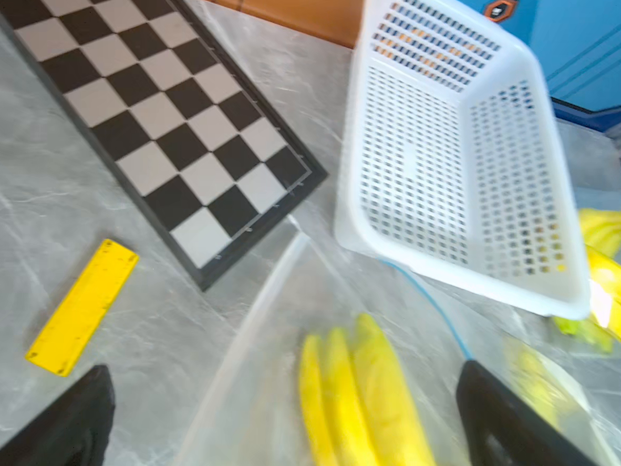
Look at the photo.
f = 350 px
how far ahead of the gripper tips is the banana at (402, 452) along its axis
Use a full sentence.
The remaining forward travel before the fingers are even with the banana at (402, 452) is 2.9 inches.
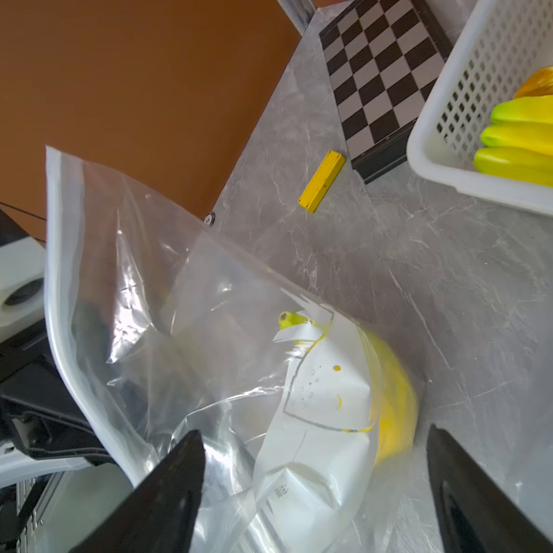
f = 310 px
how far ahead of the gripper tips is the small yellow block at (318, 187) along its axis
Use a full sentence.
The remaining forward travel before the fingers are even with the small yellow block at (318, 187) is 16.3 inches.
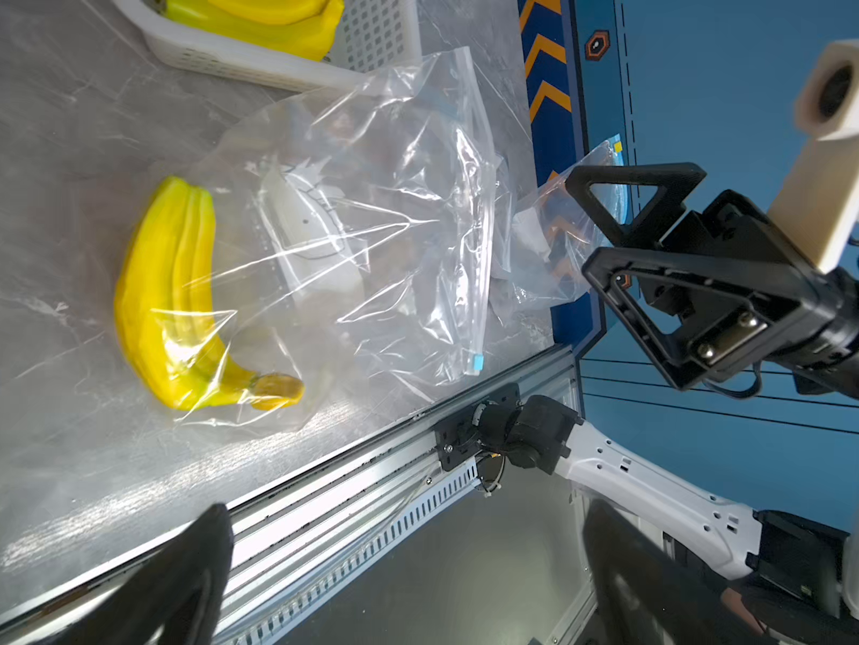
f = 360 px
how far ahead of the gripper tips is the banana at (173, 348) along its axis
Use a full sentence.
The remaining forward travel before the fingers are even with the banana at (173, 348) is 6.1 inches.
